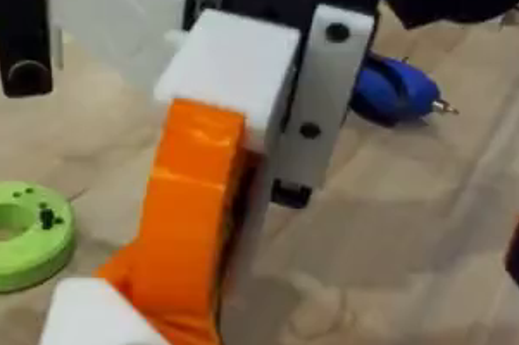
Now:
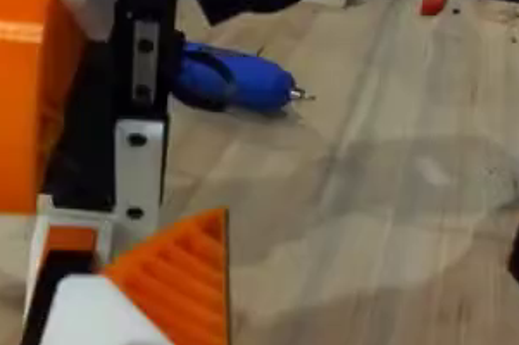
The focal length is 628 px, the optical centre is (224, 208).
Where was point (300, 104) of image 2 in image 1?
[442, 116]
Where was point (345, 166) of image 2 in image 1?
[479, 185]
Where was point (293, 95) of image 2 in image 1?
[436, 106]
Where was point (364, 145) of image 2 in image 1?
[503, 167]
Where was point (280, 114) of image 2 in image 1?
[418, 124]
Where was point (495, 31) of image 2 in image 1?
out of view
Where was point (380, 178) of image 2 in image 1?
[515, 203]
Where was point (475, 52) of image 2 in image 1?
out of view
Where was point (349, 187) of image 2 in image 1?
[481, 206]
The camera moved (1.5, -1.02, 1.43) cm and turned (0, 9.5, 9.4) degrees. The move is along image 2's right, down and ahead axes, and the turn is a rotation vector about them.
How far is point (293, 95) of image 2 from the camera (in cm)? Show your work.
Same point in image 1: (436, 106)
Lens distortion: small
Without the rotation = (436, 106) rotated by (0, -9.5, -9.4) degrees = (307, 86)
Shift in x = 307 - 293 = 14 px
Pixels from centre = 307 - 224 = 83 px
Depth = (focal length × move right - pixels from centre × move ahead) / shift = (628 × 1.5 - 83 × 1.43) / 14 = (942 - 118.69) / 14 = 823.31 / 14 = 58.8 cm
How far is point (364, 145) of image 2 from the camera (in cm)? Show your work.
Same point in image 1: (503, 167)
Lens distortion: small
Without the rotation = (503, 167) rotated by (0, -9.5, -9.4) degrees = (377, 135)
Shift in x = 377 - 364 = 13 px
Pixels from centre = 377 - 224 = 153 px
Depth = (focal length × move right - pixels from centre × move ahead) / shift = (628 × 1.5 - 153 × 1.43) / 13 = (942 - 218.79) / 13 = 723.21 / 13 = 55.6 cm
